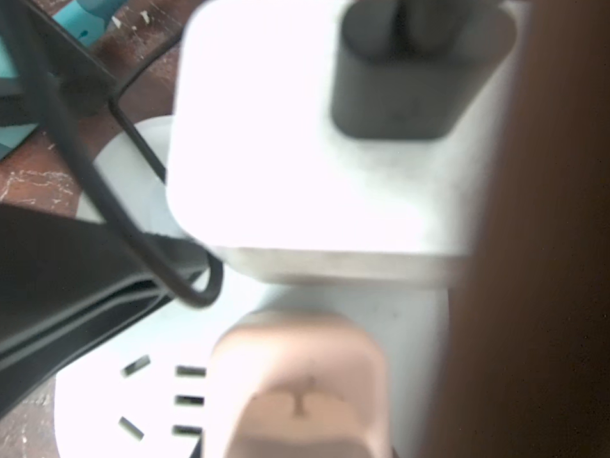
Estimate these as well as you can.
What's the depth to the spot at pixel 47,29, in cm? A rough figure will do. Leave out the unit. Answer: 10
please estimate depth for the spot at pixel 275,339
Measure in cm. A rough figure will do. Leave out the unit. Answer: 6
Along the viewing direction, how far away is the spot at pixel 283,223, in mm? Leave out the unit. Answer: 51
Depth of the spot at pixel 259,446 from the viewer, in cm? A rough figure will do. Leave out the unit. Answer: 6
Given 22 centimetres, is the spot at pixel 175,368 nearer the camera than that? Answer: Yes.
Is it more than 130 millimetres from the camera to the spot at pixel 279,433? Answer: No.
